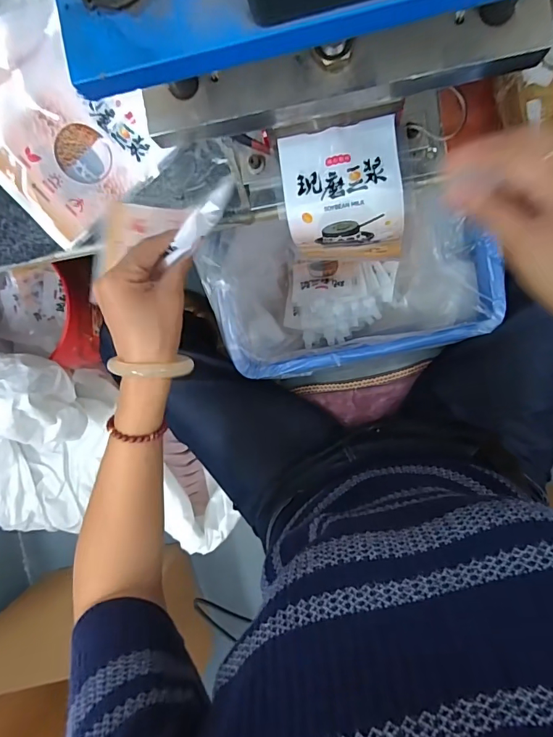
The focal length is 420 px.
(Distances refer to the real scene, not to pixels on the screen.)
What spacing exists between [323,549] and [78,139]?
16.22 inches

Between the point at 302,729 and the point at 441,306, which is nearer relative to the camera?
the point at 302,729

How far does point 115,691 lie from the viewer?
0.877ft

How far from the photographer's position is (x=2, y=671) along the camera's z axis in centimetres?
95.9

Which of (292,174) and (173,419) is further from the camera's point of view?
(173,419)

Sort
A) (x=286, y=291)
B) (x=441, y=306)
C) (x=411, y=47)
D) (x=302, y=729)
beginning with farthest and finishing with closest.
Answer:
(x=286, y=291) > (x=441, y=306) > (x=411, y=47) > (x=302, y=729)

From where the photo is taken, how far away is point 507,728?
15.9cm

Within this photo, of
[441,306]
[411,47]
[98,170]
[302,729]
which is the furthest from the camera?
[441,306]

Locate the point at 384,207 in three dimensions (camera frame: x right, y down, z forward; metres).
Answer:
(0.088, -0.132, 0.345)

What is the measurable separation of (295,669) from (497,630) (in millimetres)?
97

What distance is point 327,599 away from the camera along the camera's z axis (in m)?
0.231

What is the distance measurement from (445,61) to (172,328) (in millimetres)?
257

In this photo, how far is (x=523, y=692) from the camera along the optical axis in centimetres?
16.9

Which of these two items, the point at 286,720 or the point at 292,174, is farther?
the point at 292,174

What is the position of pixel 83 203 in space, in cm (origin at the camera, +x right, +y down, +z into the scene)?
(-19.0, -16.3, 41.8)

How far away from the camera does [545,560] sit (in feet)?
0.706

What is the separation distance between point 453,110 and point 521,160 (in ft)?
0.612

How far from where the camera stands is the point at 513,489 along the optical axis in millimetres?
405

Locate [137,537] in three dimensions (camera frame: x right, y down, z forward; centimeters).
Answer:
(-12.1, 14.8, 37.0)

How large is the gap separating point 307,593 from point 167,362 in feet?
0.680

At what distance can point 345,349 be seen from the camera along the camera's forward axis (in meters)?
0.556

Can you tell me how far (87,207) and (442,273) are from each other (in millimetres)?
440

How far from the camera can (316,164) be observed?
342 mm
